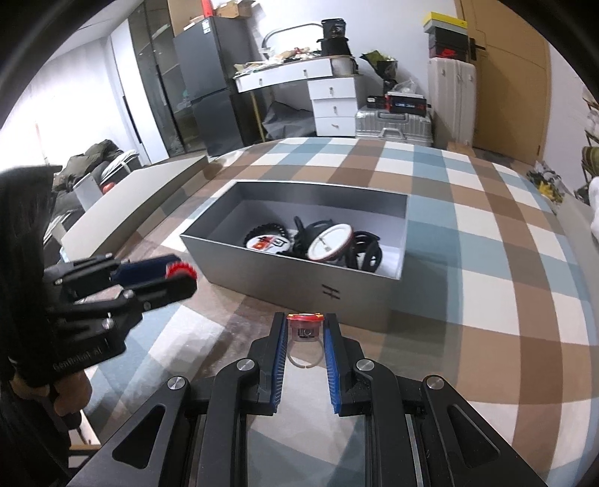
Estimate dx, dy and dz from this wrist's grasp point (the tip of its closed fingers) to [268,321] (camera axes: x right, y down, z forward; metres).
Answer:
(-0.033, 0.014, 0.056)

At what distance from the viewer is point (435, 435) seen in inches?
1.76

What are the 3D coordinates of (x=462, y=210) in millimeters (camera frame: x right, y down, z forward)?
(206, -66, 250)

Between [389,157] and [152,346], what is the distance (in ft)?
1.512

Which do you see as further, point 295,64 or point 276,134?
point 276,134

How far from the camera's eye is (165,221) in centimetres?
34.1

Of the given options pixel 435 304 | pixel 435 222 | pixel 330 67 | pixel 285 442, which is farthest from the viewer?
pixel 330 67

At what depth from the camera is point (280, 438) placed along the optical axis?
4.64 inches

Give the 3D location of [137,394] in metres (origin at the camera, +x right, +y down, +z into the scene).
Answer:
(-0.154, 0.122, 0.141)

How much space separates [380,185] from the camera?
313 millimetres

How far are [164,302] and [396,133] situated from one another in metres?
1.422

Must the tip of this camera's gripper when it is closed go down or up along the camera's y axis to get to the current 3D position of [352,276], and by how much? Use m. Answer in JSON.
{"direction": "up", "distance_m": 0.027}

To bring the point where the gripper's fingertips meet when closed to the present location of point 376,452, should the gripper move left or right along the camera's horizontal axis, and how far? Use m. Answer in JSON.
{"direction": "right", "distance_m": 0.017}

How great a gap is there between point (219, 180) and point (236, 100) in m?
1.705

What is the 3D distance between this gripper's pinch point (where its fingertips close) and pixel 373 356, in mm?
61

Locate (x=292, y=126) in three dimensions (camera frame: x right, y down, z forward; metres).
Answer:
(-0.111, -1.077, 1.632)

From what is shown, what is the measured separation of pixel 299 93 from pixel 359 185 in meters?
2.006

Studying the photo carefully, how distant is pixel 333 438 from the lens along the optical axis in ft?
0.376

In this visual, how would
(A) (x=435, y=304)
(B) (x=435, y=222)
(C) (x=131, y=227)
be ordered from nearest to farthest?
1. (A) (x=435, y=304)
2. (B) (x=435, y=222)
3. (C) (x=131, y=227)

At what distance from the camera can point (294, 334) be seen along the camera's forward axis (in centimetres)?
12.0

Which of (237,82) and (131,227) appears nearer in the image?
(131,227)

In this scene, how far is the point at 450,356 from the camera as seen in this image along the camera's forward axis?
0.450ft

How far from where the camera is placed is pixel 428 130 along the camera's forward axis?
1.049m

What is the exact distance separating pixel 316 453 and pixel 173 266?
0.154m

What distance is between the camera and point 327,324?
0.108 meters

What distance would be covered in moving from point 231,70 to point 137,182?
5.591 feet

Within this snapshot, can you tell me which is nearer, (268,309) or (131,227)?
(268,309)
